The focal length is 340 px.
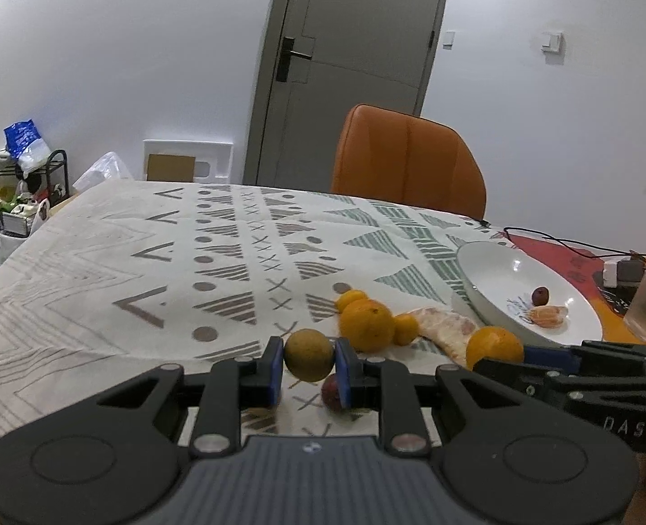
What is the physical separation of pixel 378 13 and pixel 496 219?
3.887ft

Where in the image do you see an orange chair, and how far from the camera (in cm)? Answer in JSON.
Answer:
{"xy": [404, 162], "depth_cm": 84.3}

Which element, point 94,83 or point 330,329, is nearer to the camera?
point 330,329

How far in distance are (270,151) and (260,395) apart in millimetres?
1679

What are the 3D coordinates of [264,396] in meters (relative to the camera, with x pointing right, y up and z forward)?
(-0.017, -0.040, 0.093)

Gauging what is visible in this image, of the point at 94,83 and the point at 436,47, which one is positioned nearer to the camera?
the point at 94,83

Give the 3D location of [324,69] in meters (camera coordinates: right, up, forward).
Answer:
(0.015, 0.959, 1.479)

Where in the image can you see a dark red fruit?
(331, 392)

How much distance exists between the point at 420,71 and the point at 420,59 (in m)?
0.066

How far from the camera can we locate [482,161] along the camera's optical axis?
1259 millimetres

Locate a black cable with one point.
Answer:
(553, 239)

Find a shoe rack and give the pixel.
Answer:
(21,189)

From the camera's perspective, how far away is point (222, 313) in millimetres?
251

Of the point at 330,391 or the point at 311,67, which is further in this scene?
the point at 311,67

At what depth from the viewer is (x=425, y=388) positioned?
0.302 ft

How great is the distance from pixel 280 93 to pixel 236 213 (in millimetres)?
1332

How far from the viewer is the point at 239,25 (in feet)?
4.175

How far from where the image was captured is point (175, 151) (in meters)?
1.483

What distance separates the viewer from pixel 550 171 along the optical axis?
923 millimetres

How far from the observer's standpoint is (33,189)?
1.240 m

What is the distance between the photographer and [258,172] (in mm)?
1680

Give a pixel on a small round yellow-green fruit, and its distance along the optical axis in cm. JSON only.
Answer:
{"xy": [309, 354], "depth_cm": 13.4}
